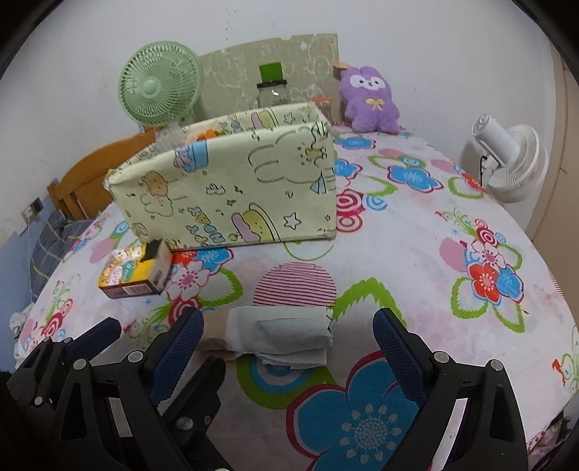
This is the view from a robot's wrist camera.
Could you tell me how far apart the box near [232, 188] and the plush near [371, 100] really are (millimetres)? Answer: 454 mm or so.
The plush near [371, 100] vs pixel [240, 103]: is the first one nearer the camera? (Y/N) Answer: Y
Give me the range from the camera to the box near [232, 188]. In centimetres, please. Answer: Looks like 15.3 cm.
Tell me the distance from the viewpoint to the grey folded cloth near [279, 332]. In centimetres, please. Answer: It's about 11.5 cm away.
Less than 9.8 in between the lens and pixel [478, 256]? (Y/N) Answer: Y
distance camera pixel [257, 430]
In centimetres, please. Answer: It's roughly 8.7 cm from the lens.
